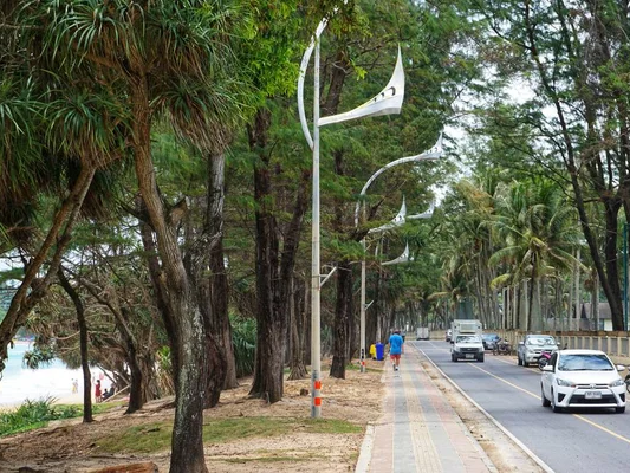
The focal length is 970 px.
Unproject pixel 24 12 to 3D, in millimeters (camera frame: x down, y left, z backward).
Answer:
(-2491, 3233, -10834)

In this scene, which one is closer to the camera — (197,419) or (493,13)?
(197,419)

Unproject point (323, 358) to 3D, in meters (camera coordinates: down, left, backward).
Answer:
(8.64, -0.58, -68.75)

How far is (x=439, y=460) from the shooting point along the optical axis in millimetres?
14906

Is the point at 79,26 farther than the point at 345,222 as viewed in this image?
No

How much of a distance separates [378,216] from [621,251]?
4521cm

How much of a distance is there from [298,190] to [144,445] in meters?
8.83

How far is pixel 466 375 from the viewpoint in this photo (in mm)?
45720

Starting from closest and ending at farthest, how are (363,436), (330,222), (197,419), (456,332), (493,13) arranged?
(197,419), (363,436), (330,222), (493,13), (456,332)

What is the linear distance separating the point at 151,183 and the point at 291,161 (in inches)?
462

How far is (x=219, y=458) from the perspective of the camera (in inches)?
610

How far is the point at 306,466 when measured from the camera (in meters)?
14.3

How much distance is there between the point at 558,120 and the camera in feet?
151

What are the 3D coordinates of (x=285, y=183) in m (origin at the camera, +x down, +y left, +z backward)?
(-1.44, 0.81, -26.69)

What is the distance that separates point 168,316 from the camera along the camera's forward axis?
22.1 metres

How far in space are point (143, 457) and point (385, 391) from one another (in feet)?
56.0

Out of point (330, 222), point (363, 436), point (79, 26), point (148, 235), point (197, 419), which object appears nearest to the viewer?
point (79, 26)

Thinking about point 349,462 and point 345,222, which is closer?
point 349,462

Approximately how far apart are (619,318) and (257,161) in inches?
1255

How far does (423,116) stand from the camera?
32610 millimetres

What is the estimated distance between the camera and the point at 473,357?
2438 inches

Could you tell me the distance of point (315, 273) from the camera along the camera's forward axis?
70.6 ft

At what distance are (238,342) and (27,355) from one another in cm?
1064
